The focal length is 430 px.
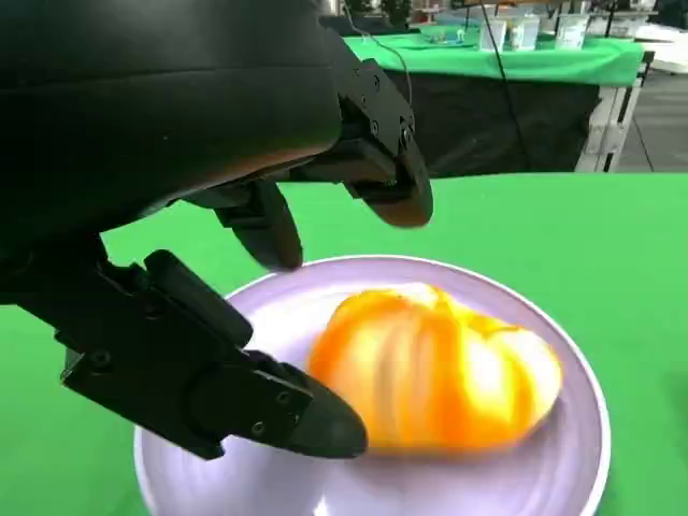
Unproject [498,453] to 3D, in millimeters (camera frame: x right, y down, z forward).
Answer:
(63, 82, 177)

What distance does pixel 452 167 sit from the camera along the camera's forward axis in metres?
0.903

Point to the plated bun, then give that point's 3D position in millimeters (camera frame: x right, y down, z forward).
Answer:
(436, 366), at (34, 41, 164)

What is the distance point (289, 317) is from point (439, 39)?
0.925m

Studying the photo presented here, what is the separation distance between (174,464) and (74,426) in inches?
2.66

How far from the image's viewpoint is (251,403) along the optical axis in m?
0.103

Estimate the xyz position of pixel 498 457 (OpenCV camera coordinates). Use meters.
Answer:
(0.062, 0.083, 0.176)

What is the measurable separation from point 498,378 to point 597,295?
0.510 ft

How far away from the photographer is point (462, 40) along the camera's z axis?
0.930 metres

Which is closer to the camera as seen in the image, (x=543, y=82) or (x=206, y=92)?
(x=206, y=92)

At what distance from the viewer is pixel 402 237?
348mm

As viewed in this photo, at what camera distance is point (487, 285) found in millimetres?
248

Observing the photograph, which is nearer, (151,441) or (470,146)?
(151,441)

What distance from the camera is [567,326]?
0.250 meters

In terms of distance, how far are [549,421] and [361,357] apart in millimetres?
90

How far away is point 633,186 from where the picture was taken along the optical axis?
41.7cm

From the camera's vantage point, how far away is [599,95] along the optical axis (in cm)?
82.0
